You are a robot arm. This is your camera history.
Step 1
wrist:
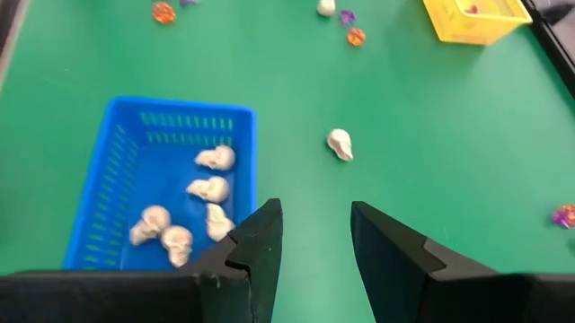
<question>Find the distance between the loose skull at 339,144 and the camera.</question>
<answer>The loose skull at 339,144 lies at roughly 29.4 cm from the camera.</answer>
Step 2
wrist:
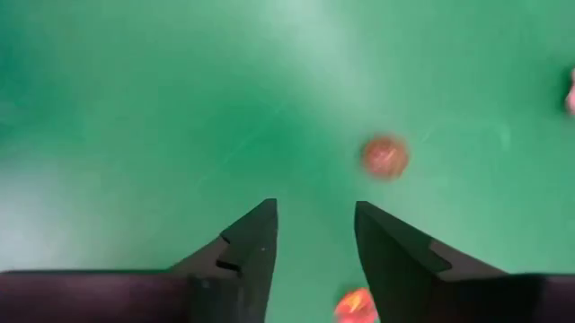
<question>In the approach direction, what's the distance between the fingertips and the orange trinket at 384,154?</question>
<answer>The forward offset of the orange trinket at 384,154 from the gripper's fingertips along the approach axis is 6.4 cm.</answer>
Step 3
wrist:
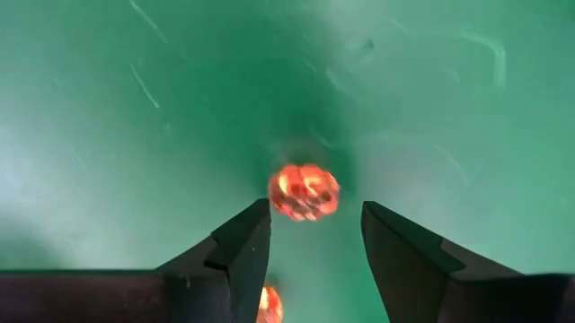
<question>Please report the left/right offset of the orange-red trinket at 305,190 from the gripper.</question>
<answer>In the left-right direction, the orange-red trinket at 305,190 is displaced from the claw by 0.5 cm left.</answer>
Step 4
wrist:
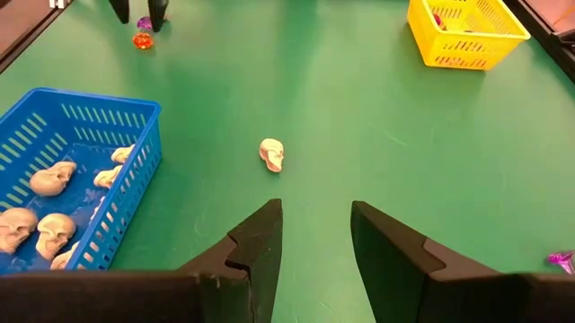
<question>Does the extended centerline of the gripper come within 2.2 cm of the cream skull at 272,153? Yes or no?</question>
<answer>no</answer>
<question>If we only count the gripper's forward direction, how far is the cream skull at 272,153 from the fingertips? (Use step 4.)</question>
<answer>In the gripper's forward direction, the gap from the tips to the cream skull at 272,153 measures 15.7 cm.</answer>
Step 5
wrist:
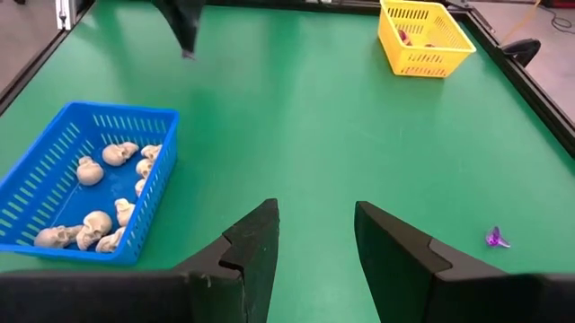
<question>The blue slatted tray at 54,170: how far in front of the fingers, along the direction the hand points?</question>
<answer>The gripper's remaining advance to be level with the blue slatted tray at 54,170 is 15.0 cm.</answer>
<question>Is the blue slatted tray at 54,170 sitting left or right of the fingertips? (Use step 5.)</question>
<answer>Measured against the claw, the blue slatted tray at 54,170 lies left.</answer>
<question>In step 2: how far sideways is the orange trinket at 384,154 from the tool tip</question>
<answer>In the left-right direction, the orange trinket at 384,154 is displaced from the claw by 4.4 cm right.</answer>
